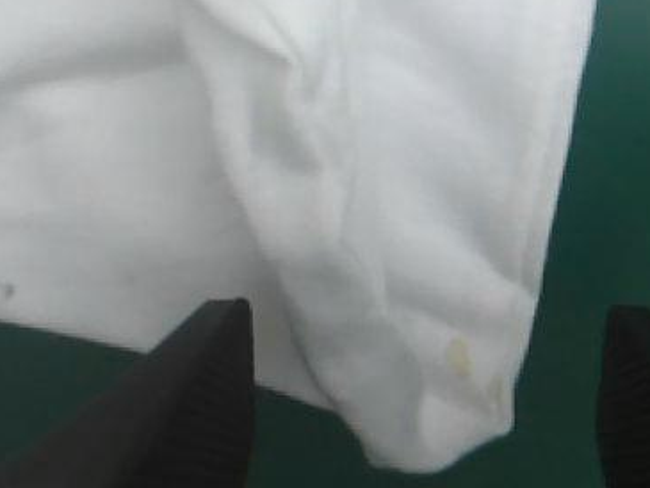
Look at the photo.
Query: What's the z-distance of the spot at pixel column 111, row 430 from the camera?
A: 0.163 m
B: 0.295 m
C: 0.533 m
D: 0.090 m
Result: D
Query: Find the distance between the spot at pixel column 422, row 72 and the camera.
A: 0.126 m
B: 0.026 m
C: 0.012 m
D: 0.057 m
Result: A
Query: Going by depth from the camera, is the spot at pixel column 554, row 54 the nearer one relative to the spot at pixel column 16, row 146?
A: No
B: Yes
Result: B
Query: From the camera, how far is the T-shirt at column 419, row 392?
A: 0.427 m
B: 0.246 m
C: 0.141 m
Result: C
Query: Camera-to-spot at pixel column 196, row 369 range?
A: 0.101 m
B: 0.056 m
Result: A
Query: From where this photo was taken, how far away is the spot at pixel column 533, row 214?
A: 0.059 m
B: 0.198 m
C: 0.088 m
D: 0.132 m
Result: D
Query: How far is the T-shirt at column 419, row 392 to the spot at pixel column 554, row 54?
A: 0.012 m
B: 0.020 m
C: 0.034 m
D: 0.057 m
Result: D
